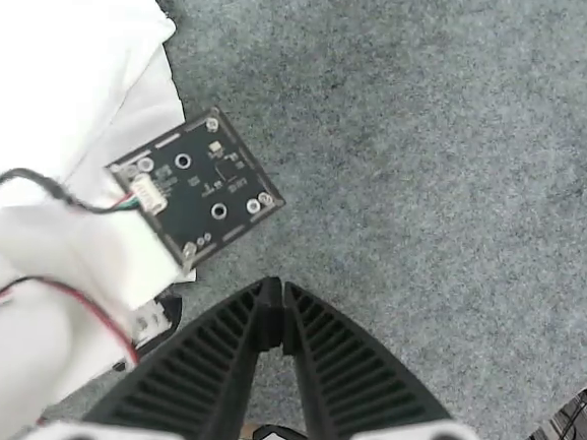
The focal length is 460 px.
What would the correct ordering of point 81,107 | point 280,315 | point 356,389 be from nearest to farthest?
1. point 356,389
2. point 280,315
3. point 81,107

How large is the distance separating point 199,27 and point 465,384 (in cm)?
26.3

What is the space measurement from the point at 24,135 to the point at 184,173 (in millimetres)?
184

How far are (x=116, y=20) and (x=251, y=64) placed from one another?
0.082 meters

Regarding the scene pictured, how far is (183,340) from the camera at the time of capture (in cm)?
10.5

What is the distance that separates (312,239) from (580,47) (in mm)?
205

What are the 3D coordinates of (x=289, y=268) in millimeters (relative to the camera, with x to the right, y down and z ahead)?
(-2, 29, 271)

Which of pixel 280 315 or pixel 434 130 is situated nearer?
pixel 280 315

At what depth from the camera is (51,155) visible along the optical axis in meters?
0.272

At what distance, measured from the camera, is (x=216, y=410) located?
0.086m

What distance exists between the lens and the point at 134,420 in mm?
82

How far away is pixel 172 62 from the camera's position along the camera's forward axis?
10.83 inches

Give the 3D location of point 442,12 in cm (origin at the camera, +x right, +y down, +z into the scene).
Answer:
(9.1, -12.7, 27.7)

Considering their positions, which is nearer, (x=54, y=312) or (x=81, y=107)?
(x=54, y=312)

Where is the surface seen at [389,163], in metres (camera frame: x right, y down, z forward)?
(0.058, -0.034, 0.274)

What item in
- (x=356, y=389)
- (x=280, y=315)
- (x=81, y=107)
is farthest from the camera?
(x=81, y=107)

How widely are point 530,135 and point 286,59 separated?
15.6cm

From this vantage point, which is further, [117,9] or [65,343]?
[117,9]

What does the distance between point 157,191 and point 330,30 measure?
7.34 inches

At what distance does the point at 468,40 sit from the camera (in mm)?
277

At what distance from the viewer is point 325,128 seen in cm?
27.4

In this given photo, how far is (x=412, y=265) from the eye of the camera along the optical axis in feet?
0.890

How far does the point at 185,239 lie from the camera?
13.7cm
